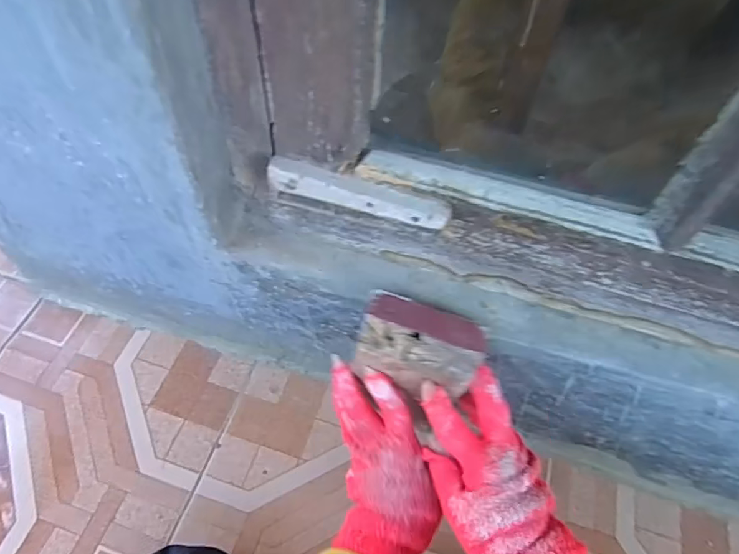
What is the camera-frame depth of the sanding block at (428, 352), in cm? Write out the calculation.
Opposite edges: (361, 321), (482, 363)
Actual span across the view ≈ 10.0 cm
Span in the image = √((482 − 361)² + (363 − 321)²) = 128 px
Focal length ≈ 490 px
Depth = focal length × actual span ÷ span in the image = 490 × 10.0 ÷ 128 = 38.3 cm
